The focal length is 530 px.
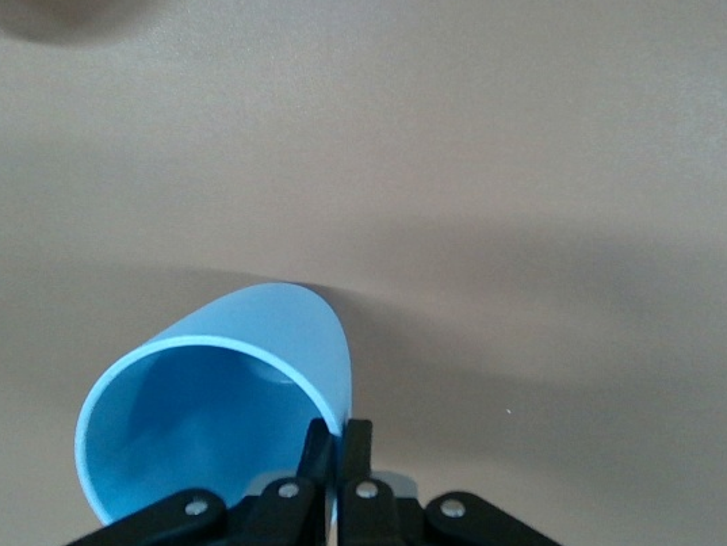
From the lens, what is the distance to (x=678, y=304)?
234 millimetres

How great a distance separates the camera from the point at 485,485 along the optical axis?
0.264 m

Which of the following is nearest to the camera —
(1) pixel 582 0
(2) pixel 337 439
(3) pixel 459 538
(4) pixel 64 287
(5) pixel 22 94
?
(3) pixel 459 538

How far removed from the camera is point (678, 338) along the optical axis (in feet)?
0.781

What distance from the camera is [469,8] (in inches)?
8.30

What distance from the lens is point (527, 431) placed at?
255mm

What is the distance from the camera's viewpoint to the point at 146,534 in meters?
0.103

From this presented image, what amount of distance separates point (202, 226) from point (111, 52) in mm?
84

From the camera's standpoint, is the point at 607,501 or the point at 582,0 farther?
the point at 607,501

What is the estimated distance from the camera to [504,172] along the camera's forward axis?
0.741 ft

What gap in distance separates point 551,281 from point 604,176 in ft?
0.167

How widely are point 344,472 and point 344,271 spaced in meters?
0.123

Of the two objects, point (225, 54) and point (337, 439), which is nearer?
point (337, 439)

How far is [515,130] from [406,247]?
0.226ft

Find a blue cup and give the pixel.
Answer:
[218, 403]

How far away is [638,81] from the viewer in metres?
0.213

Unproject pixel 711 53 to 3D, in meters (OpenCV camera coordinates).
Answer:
(0.143, -0.090, 0.208)

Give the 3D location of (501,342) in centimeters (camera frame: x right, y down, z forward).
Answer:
(6.5, 3.2, 24.5)
